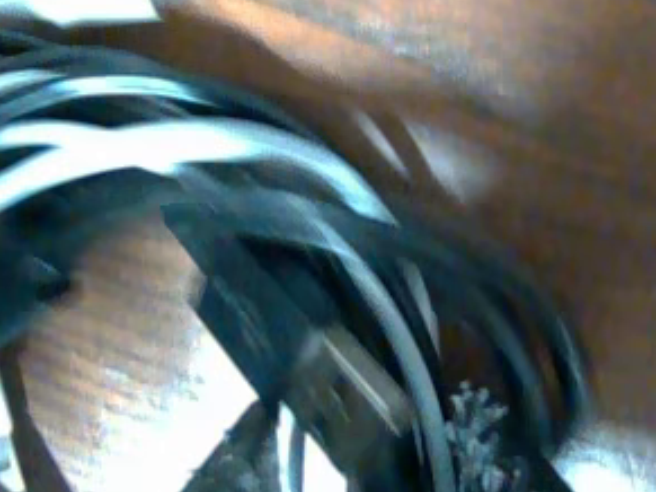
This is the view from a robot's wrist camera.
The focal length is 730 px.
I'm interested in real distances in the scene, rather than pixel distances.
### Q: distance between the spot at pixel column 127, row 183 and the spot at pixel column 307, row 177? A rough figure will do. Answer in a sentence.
It's about 1 inch.

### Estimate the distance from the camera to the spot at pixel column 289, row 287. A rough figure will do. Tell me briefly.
Somewhere near 4 inches.

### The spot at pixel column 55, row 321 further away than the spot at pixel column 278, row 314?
Yes

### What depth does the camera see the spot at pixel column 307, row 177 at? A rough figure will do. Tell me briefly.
4 inches, roughly.

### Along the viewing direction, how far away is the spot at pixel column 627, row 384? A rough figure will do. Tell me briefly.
Approximately 4 inches.

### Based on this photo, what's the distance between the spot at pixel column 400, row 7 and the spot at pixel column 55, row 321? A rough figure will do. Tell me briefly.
About 3 inches, straight-line.

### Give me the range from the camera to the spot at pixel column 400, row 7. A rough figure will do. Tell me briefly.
4 inches, roughly.

